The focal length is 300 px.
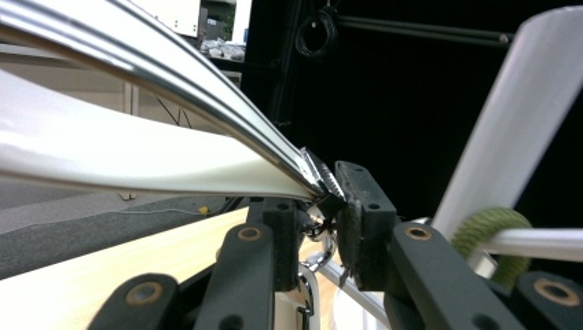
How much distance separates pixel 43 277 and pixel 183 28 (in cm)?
178.0

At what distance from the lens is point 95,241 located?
4.117 ft

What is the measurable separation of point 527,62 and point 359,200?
6.3 cm

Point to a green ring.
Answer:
(491, 230)

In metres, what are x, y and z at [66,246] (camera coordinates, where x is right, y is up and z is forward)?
(-0.910, -0.330, 1.196)

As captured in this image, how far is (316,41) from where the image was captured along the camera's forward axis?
114.2cm

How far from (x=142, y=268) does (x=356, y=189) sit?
0.978 ft

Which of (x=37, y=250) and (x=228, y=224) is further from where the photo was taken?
(x=37, y=250)

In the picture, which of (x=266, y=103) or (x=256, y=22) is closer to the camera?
(x=256, y=22)

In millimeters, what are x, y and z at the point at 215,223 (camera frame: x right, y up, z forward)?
(-104, -80, 408)

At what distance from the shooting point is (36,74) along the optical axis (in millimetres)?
1066

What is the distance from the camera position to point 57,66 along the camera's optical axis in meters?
1.099

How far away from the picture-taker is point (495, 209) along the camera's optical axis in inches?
3.72

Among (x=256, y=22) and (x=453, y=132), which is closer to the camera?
(x=453, y=132)

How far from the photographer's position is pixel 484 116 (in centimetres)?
9.7

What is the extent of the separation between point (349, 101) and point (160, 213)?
109.2 centimetres

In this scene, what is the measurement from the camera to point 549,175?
2.635 ft

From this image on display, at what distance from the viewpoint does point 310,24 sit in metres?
1.123
